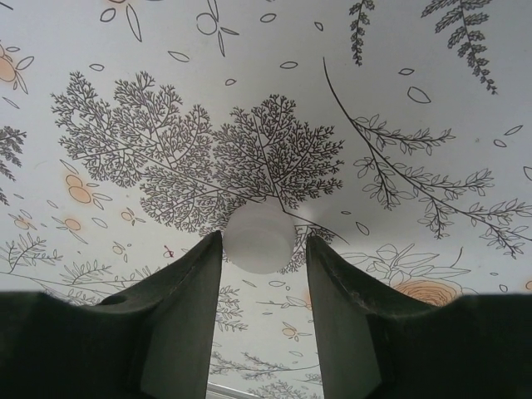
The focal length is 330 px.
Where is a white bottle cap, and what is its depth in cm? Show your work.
Pixel: (259, 236)
Opposite edges: (254, 202), (265, 274)
Size in the image = √((265 - 254)² + (274 - 202)²) = 73 px
True size ≈ 3.3 cm
Distance = focal length · true size / size in the image = 330 · 3.3 / 73 = 14.9 cm
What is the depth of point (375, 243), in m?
0.146
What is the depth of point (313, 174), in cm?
13.1
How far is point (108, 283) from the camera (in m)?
0.200
